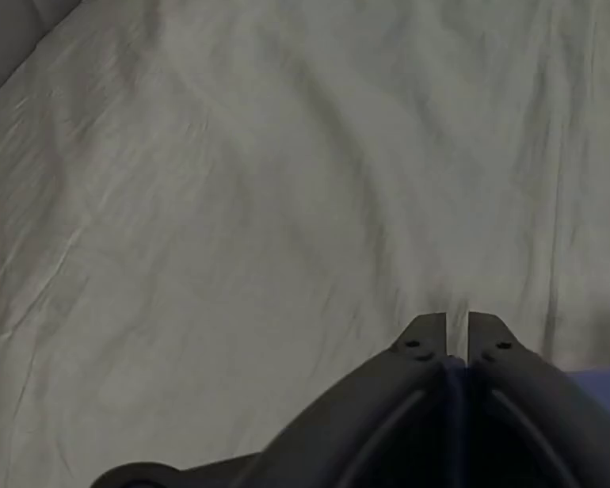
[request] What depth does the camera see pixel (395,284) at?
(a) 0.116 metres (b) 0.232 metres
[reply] (b) 0.232 metres
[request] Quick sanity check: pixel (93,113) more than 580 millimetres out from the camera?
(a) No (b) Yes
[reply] (a) No
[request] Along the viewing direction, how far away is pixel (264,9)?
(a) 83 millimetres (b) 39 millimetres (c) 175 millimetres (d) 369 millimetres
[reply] (d) 369 millimetres
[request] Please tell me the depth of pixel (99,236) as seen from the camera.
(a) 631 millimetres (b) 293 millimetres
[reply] (b) 293 millimetres
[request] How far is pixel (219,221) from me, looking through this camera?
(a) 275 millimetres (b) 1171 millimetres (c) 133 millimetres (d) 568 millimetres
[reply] (a) 275 millimetres
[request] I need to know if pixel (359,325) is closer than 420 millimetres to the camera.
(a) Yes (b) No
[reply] (a) Yes
